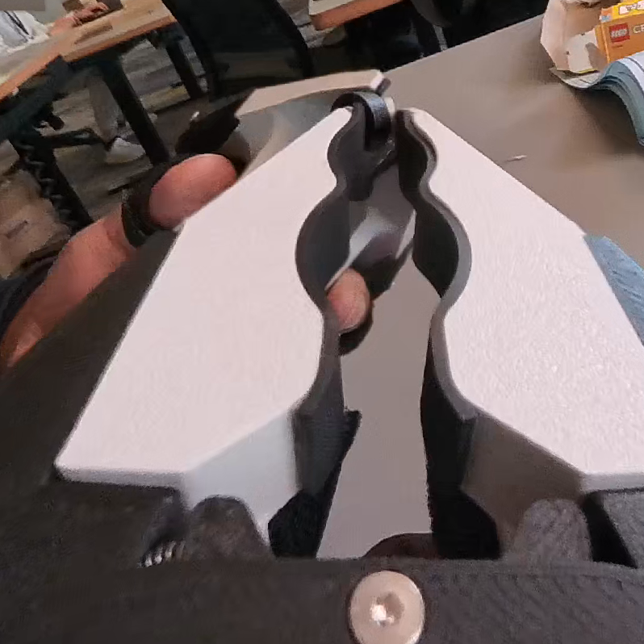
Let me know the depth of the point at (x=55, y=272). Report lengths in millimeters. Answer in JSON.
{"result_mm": 253}
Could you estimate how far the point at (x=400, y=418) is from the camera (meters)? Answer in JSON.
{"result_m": 0.334}
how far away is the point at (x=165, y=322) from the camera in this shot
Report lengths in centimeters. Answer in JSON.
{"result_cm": 8.5}
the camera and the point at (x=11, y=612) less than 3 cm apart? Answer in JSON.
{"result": false}
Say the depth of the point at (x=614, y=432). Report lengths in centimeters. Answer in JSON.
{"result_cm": 7.1}
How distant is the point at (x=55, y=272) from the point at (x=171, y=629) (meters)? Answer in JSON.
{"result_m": 0.218}
